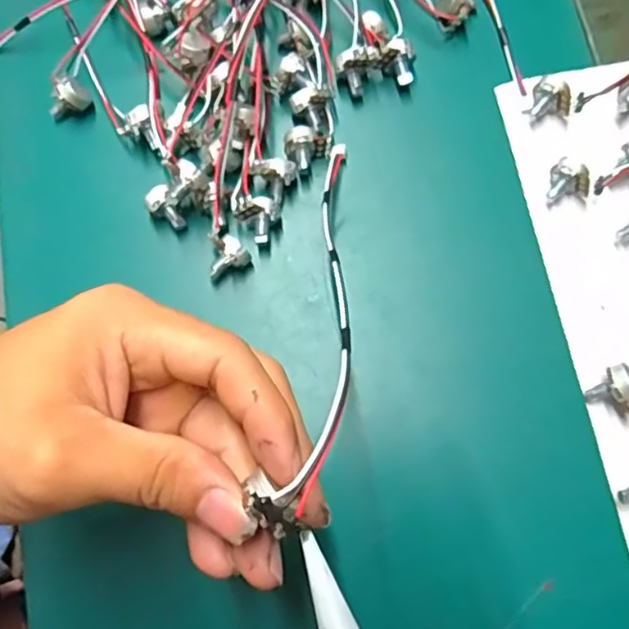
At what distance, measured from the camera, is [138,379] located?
0.187m

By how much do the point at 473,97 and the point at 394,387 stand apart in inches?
6.01

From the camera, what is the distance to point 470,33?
320mm

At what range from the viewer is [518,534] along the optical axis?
0.269 meters

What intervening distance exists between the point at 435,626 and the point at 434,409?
0.089 meters

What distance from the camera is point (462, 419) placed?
280mm

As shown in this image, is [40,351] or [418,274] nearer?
[40,351]

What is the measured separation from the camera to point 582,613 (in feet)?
0.849

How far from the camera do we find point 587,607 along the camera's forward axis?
25.9 centimetres

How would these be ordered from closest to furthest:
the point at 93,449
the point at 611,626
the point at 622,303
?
the point at 93,449, the point at 611,626, the point at 622,303

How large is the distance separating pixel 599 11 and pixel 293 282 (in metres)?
0.212

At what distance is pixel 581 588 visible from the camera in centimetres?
26.0

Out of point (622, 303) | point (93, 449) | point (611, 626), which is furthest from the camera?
point (622, 303)

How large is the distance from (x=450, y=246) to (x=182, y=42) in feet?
0.517

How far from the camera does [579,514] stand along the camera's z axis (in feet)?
0.879

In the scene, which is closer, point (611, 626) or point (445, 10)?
point (611, 626)

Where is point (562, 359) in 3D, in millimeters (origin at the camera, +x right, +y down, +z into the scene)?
(111, 20, 282)

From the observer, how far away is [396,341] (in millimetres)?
288

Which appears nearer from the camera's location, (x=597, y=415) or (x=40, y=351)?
(x=40, y=351)

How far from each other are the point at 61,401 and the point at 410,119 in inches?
8.80

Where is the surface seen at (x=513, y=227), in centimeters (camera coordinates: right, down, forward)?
(9.4, -4.1, 29.7)

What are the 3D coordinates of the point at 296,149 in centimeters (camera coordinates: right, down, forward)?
(-0.8, -7.8, 29.8)

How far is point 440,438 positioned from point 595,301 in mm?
95
